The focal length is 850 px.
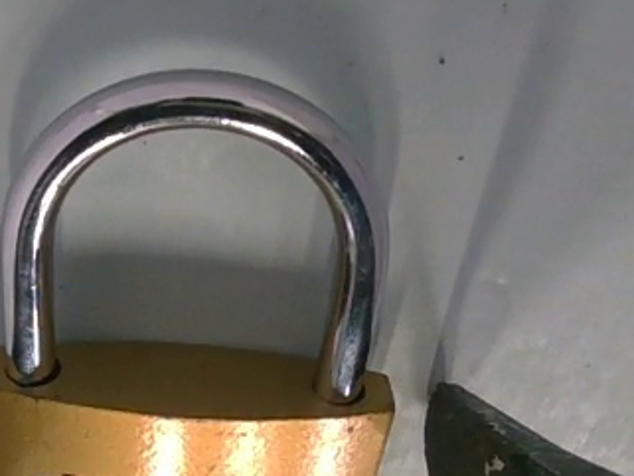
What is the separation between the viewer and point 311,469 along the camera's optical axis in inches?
5.17

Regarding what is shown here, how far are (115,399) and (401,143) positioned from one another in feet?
0.18

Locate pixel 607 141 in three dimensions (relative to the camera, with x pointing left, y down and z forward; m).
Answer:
(-0.040, -0.013, 0.124)

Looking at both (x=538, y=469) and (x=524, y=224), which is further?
(x=524, y=224)

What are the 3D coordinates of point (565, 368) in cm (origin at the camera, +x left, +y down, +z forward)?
(-4.1, 2.2, 14.7)

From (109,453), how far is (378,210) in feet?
0.18

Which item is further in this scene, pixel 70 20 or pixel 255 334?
pixel 255 334

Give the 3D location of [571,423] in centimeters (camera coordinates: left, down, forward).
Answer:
(-4.5, 3.3, 15.5)

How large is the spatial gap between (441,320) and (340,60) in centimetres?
4.8

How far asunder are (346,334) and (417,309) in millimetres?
14

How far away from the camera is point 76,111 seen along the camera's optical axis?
4.38 inches

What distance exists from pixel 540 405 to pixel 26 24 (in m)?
0.10

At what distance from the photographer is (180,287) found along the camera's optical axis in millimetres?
131

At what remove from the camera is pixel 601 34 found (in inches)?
4.54

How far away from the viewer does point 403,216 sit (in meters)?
0.13

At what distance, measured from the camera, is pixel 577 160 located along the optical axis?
0.411ft

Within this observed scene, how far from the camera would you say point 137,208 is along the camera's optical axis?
12.2cm

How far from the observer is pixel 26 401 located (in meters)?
0.12

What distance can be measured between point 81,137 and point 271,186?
1.10 inches

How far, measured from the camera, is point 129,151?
0.12 meters
